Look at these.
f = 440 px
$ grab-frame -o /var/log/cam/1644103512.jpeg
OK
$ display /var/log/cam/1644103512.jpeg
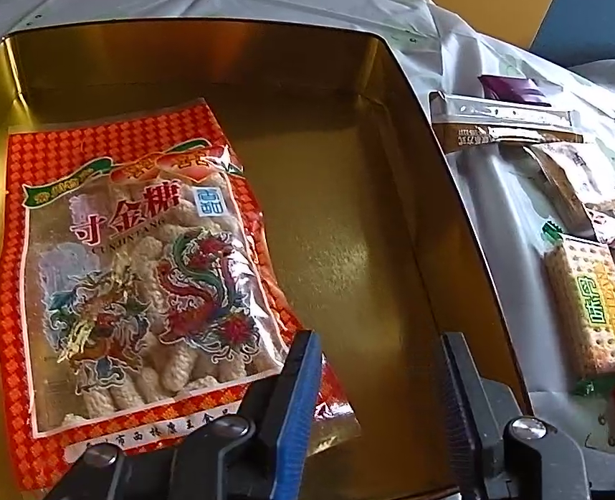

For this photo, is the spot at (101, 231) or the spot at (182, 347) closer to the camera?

spot at (182, 347)

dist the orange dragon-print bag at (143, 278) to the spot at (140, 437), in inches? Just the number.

2.7

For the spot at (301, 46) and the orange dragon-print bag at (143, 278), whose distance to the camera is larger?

spot at (301, 46)

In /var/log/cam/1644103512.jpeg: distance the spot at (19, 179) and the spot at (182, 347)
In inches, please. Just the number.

5.7

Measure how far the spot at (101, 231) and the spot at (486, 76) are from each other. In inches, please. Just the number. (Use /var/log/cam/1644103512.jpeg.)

12.6

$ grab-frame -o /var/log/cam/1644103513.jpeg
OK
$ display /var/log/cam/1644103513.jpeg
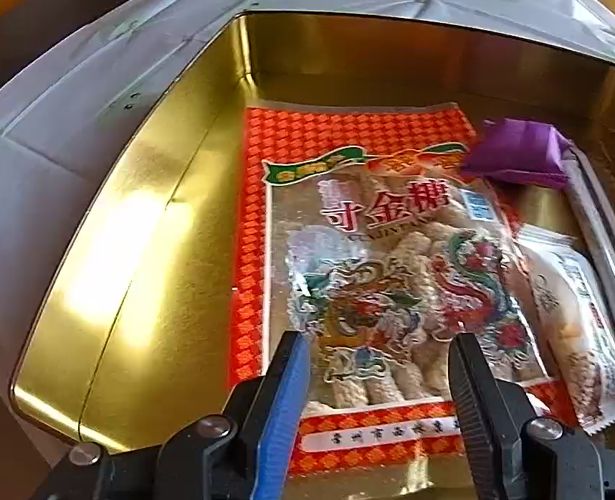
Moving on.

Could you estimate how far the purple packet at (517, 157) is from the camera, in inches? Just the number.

8.0

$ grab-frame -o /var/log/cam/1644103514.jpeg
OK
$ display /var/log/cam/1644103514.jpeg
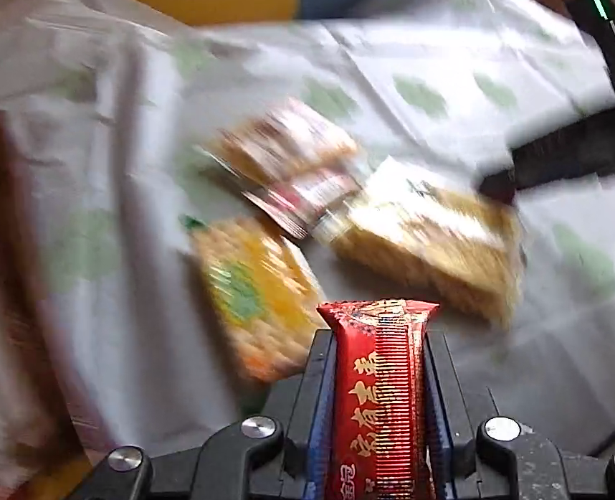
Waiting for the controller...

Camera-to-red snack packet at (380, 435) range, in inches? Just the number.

3.6

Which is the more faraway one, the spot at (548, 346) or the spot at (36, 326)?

spot at (548, 346)

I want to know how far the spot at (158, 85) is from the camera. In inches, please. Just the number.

13.1

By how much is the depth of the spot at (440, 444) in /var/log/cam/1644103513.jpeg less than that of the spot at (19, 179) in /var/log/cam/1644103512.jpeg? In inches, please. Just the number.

2.8

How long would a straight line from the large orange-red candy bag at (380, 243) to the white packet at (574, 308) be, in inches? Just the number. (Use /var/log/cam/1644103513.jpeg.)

3.6

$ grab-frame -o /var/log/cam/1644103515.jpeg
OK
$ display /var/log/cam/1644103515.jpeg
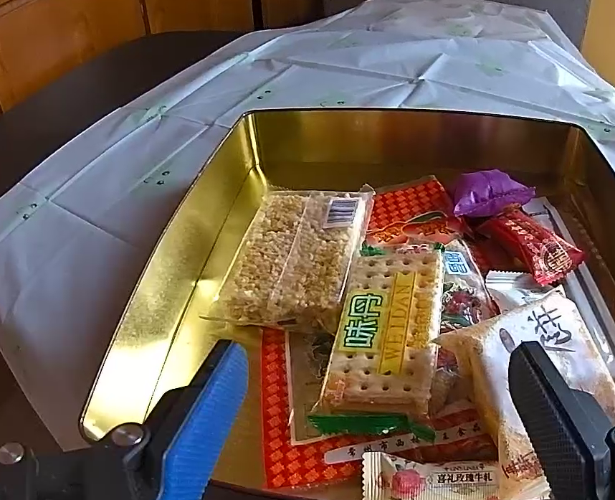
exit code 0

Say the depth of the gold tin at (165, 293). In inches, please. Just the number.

9.7

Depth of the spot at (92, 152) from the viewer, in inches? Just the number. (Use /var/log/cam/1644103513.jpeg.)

10.8

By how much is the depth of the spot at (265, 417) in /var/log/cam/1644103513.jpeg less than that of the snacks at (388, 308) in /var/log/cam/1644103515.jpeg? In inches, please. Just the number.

4.9

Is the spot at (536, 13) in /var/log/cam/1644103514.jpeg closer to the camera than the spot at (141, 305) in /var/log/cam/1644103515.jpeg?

No

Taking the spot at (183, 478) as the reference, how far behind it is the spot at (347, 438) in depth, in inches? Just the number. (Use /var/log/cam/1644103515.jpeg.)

4.4

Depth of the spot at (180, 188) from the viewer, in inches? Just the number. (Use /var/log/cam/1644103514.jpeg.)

10.6

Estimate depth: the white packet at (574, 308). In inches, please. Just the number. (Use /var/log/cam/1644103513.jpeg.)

6.0

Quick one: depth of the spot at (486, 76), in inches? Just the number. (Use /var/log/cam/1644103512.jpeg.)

13.2

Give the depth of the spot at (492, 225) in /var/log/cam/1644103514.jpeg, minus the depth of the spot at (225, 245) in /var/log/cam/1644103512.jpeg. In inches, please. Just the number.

2.0

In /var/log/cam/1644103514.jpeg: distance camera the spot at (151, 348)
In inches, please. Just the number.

8.1

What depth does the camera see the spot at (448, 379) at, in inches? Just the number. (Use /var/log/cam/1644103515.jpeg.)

7.0

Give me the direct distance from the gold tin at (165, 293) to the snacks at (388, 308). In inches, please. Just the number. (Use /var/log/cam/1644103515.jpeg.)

5.0

